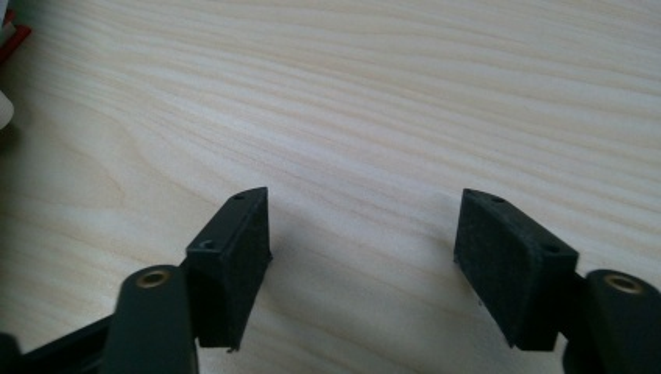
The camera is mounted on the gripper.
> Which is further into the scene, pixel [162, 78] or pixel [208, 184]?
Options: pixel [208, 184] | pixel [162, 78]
pixel [162, 78]
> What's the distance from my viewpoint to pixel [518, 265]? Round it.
3 inches.
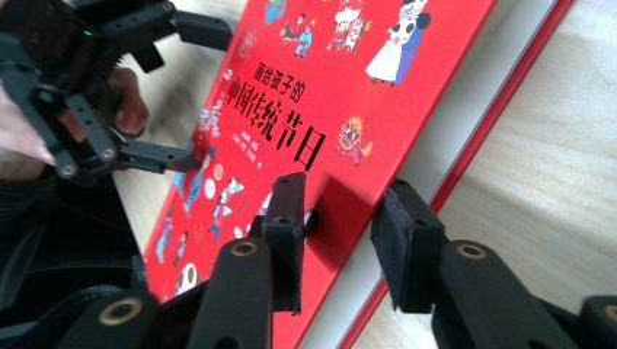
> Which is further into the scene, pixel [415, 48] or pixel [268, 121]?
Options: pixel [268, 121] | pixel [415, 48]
pixel [268, 121]
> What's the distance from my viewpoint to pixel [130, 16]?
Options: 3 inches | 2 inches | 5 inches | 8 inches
8 inches
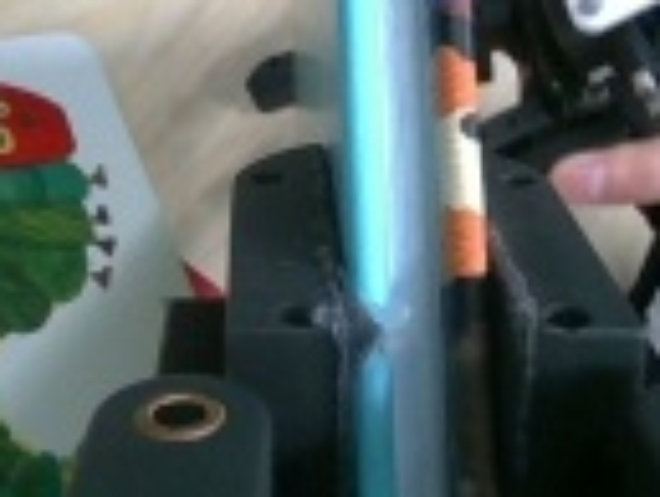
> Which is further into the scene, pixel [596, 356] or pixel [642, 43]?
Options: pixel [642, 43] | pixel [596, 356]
pixel [642, 43]
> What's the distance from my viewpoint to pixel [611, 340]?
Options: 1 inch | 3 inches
3 inches
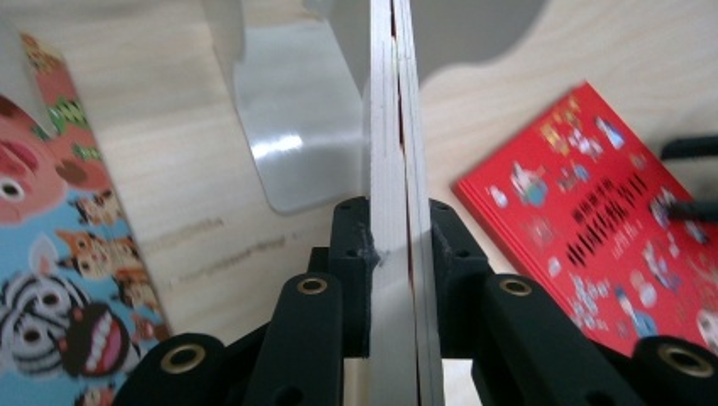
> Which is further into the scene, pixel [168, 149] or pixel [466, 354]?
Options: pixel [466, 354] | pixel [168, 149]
pixel [168, 149]
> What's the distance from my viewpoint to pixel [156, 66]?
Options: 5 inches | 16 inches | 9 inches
9 inches
